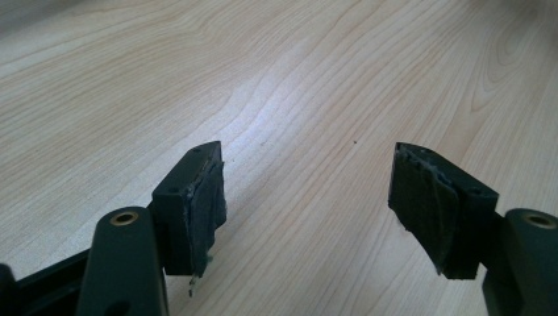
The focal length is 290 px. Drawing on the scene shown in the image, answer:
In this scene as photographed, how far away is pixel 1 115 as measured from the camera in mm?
133

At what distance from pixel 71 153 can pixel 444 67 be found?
264 mm

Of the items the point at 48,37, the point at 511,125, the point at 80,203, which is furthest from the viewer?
the point at 511,125

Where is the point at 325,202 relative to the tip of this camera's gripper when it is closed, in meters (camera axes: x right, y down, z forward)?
(0.017, 0.017, 0.047)

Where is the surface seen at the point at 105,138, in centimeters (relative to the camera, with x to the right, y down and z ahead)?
(-8.6, -1.0, 14.2)

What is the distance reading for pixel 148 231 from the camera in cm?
6.3

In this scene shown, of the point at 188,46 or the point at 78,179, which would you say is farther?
the point at 188,46

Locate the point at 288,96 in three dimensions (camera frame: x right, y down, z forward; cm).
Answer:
(0.6, -3.9, 18.1)

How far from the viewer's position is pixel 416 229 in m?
0.089

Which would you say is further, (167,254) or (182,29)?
(182,29)

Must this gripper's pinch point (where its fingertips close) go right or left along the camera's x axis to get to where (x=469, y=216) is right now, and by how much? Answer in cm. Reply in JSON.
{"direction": "right", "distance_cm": 3.7}

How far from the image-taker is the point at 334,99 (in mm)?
190

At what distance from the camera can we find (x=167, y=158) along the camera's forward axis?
146 millimetres

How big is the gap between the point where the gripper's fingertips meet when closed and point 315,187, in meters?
0.050

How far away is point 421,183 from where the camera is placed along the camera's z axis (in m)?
0.085

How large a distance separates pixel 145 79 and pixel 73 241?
0.089 metres

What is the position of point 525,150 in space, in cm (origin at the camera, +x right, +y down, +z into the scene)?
(19.3, -0.6, 22.2)

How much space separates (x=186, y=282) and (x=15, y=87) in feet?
0.416

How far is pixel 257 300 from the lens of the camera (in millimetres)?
132

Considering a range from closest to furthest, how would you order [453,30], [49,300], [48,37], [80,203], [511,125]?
[49,300]
[80,203]
[48,37]
[511,125]
[453,30]

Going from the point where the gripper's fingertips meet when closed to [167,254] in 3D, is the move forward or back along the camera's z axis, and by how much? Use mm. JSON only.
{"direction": "back", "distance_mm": 43}

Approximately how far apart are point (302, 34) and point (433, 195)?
0.528 ft

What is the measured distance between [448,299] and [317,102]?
137 millimetres

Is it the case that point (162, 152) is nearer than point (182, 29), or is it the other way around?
point (162, 152)

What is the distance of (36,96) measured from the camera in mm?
140

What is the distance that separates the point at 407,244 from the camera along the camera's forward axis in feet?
0.538

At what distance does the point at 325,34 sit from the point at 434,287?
0.589 ft
